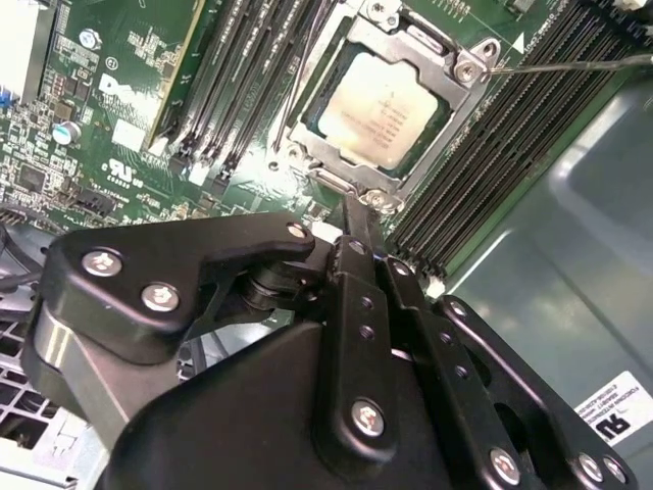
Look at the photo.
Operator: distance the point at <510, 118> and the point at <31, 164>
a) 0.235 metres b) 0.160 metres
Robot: a) 0.235 metres
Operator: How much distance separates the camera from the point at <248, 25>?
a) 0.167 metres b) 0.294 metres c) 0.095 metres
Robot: a) 0.167 metres
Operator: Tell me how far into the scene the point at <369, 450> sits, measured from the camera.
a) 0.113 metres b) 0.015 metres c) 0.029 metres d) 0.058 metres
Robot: d) 0.058 metres
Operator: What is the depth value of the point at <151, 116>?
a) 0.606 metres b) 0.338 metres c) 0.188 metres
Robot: c) 0.188 metres
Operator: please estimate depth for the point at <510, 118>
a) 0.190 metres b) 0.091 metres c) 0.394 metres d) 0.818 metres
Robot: a) 0.190 metres
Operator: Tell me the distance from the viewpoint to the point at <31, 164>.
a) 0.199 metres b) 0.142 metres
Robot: a) 0.199 metres
